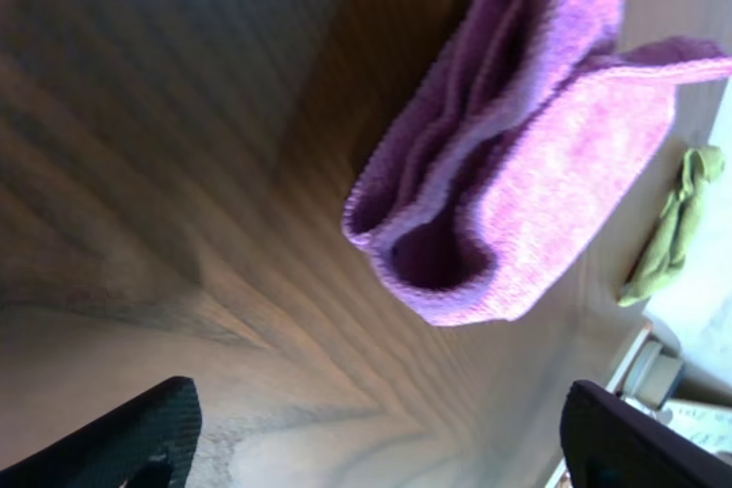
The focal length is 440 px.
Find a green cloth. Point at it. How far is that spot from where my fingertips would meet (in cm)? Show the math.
Where the fingertips would meet: pixel (371, 400), depth ~ 9.5 cm
Green cloth: pixel (663, 258), depth ~ 59.0 cm
Ahead = object depth - fingertip depth = 59.0 - 9.5 = 49.5 cm
Right of the fingertips ~ 38.9 cm
Down from the fingertips ~ -1.6 cm
Straight-line distance = sqrt(ahead**2 + right**2 + down**2) = sqrt(49.5**2 + 38.9**2 + (-1.6)**2) = 63.0 cm
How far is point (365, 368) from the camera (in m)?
0.20
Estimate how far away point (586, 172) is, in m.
0.17
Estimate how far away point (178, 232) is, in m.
0.11
